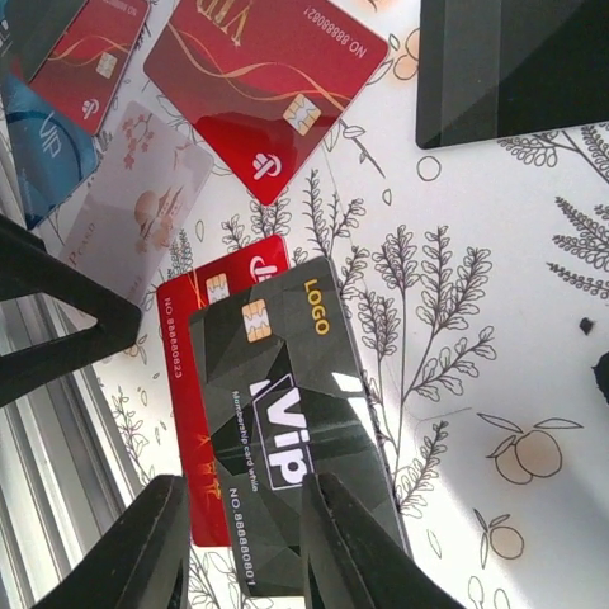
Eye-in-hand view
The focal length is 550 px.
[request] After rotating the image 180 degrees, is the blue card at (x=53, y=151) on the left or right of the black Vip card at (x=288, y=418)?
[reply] right
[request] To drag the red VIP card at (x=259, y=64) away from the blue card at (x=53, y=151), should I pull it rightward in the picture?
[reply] yes
